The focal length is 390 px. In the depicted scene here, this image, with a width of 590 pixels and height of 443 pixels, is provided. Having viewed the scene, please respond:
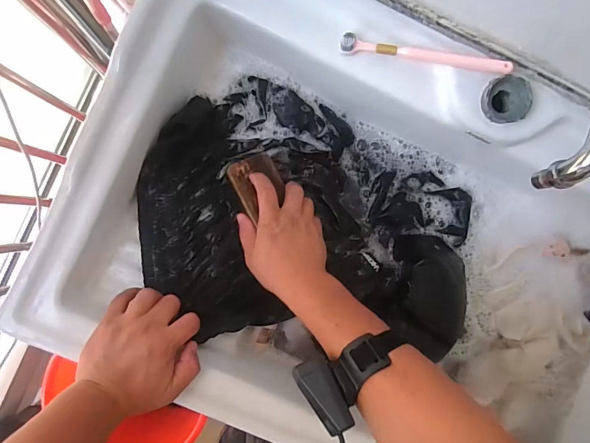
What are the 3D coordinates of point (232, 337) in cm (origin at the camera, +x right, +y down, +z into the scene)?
(-8.0, 15.0, 50.8)

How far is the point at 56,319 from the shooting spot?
44.7 centimetres

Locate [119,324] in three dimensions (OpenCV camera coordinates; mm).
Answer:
(-190, 112, 429)

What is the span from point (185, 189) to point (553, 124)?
455 millimetres

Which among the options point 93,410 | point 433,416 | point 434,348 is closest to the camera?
point 433,416

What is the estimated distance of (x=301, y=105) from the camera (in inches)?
21.11

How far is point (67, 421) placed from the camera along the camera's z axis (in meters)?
0.339

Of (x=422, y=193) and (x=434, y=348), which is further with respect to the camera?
(x=422, y=193)

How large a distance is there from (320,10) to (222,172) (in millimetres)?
230

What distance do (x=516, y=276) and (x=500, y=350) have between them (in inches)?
4.55

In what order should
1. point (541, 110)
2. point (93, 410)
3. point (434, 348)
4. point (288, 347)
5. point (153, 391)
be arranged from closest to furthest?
1. point (93, 410)
2. point (153, 391)
3. point (541, 110)
4. point (434, 348)
5. point (288, 347)

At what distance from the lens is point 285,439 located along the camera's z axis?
0.459 m

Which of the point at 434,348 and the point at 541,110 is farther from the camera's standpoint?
the point at 434,348

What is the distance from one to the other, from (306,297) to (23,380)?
3.569 ft

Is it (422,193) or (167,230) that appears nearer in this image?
(167,230)

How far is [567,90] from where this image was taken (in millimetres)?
446

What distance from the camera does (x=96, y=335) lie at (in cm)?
42.0

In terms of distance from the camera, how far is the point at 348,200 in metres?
0.572

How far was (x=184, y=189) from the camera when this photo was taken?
52.2 centimetres

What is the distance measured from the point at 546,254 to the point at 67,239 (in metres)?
0.637

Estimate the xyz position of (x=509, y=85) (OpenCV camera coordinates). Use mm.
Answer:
(241, -153, 442)

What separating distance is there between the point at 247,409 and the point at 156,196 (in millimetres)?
285

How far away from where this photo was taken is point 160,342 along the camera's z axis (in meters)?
0.419
